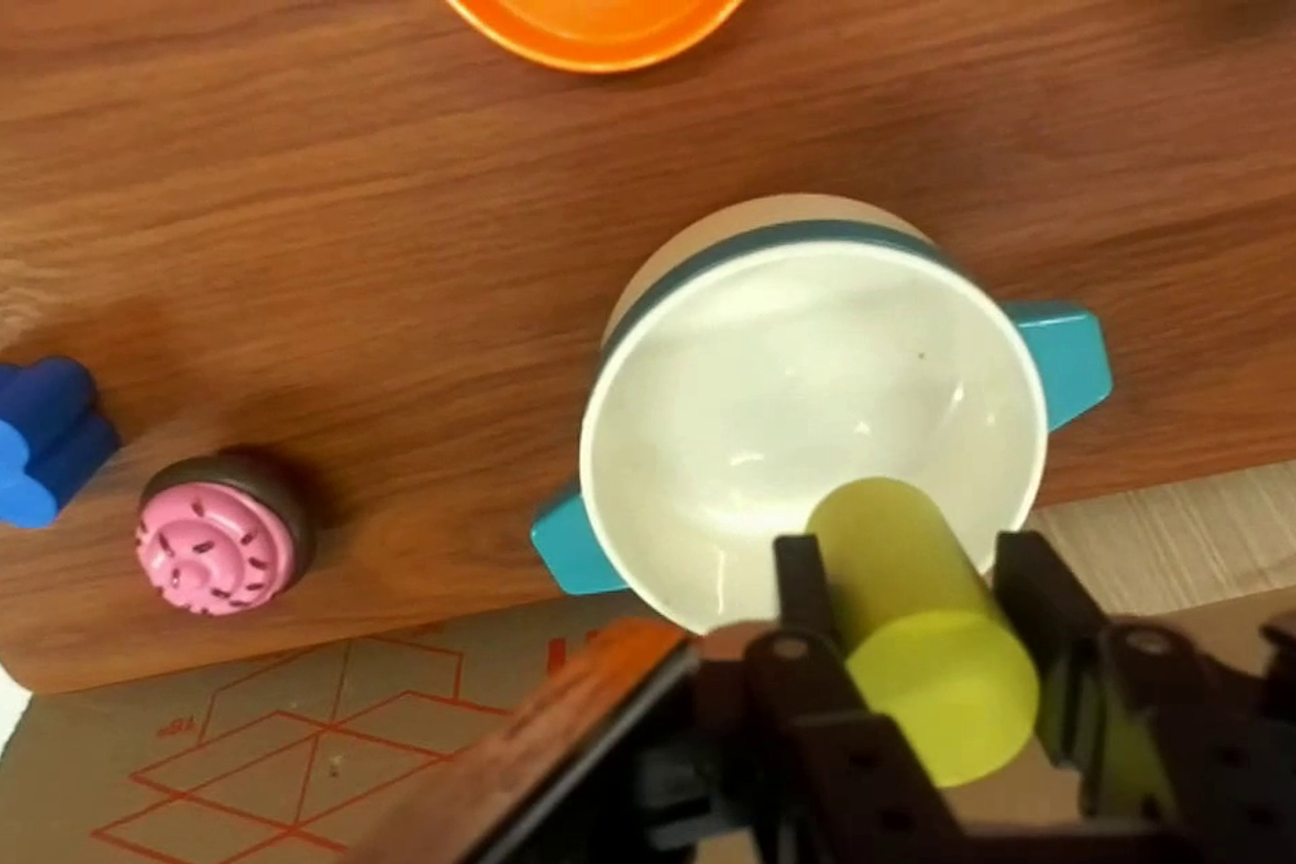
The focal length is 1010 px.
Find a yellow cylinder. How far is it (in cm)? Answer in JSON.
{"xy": [940, 665], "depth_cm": 12.4}
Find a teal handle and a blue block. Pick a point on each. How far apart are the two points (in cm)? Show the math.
Teal handle: pixel (1055, 325), depth ≈ 25.5 cm
Blue block: pixel (4, 445), depth ≈ 27.5 cm
Offset across the image ≈ 28.1 cm
Depth offset = 27.5 - 25.5 = 2.0 cm
Total distance = √(offset across the image² + depth offset²) = √(28.1² + 2.0²) = 28.2 cm
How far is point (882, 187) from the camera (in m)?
0.293
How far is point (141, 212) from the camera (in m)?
0.285
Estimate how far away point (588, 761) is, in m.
0.102
